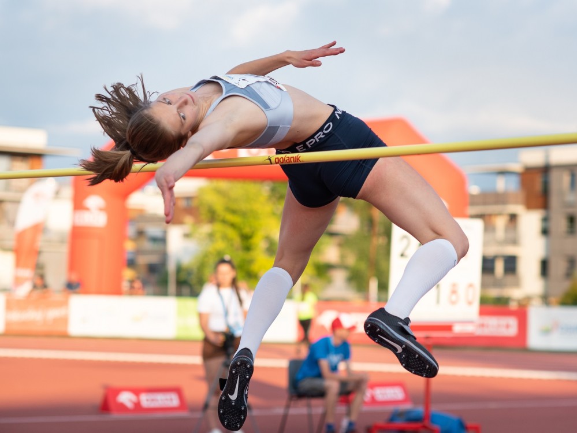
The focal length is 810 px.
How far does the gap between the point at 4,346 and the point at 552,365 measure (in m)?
11.4

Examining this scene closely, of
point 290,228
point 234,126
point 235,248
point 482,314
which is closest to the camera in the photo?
point 234,126

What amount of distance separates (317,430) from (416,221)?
215 inches

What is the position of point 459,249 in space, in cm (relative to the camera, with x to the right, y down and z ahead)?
(64, 12, 302)

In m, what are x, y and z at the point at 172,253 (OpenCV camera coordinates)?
(-8.58, 2.74, 60.28)

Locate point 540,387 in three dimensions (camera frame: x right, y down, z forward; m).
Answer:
(4.17, 2.82, 13.40)

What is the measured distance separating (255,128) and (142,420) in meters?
6.89

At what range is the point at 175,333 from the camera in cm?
1934

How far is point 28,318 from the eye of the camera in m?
19.3

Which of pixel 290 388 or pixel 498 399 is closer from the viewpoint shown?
pixel 290 388

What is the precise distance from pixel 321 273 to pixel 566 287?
1758 cm

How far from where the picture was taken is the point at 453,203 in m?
12.1

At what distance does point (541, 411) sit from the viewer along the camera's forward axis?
10913 mm

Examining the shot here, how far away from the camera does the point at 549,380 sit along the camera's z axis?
14373 millimetres

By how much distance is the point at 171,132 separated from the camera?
9.16 feet

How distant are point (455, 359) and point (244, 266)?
19267 millimetres

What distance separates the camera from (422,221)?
2963mm

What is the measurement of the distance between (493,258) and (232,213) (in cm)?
2326

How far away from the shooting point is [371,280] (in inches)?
1695

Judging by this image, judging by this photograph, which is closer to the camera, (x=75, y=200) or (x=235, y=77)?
(x=235, y=77)

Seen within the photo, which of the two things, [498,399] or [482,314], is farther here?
[482,314]

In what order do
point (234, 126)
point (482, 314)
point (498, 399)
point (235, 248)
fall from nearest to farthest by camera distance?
point (234, 126) < point (498, 399) < point (482, 314) < point (235, 248)

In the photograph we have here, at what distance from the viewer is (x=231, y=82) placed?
9.61 feet
